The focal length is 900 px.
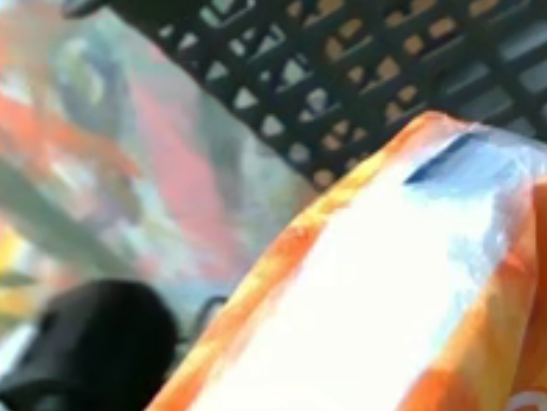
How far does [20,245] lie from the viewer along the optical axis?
1.325 metres

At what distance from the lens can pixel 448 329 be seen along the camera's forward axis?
0.070 meters

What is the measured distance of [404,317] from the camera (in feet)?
0.237

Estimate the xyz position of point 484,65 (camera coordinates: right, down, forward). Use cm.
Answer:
(10.2, -6.7, 42.3)

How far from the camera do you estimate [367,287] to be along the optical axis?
77mm

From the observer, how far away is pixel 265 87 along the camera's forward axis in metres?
0.461

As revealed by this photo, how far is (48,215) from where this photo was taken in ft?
4.191

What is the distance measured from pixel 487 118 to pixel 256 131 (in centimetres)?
12.3

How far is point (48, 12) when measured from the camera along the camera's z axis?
107.7 cm

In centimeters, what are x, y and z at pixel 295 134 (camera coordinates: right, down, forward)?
(1.3, -3.8, 47.9)

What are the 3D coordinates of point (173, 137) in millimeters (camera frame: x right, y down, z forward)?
(-122, -87, 1143)

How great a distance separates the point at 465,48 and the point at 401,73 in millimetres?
35

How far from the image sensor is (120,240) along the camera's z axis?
1.270m

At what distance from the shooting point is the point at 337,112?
462mm

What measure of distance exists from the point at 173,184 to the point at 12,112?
0.226 meters
